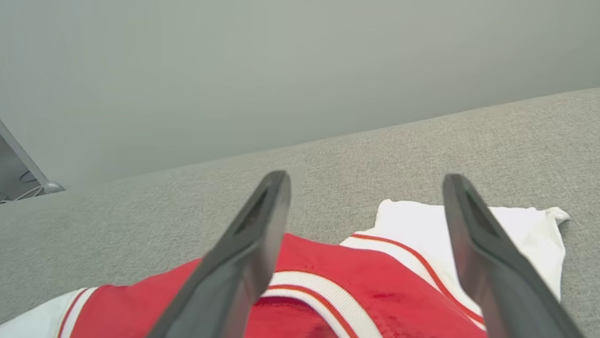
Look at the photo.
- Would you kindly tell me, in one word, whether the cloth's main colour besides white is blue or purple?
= Red
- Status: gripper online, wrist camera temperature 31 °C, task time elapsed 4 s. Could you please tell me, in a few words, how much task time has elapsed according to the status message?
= 4 s elapsed
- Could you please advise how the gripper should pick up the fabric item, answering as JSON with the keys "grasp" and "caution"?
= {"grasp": "pinch a raised fold gently between the two fingers and lift slowly", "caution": "avoid dragging the fingers along the surface below or pulling hard on the cloth"}
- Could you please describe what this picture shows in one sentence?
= A crumpled piece of red and white fabric with striped trim lies on a grey textured surface in front of a plain pale wall, with two dark gripper fingers in the foreground.
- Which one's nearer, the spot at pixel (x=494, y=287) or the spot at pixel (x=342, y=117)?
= spot at pixel (x=494, y=287)
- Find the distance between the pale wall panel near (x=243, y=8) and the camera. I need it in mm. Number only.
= 598
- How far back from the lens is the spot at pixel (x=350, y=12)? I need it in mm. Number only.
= 563
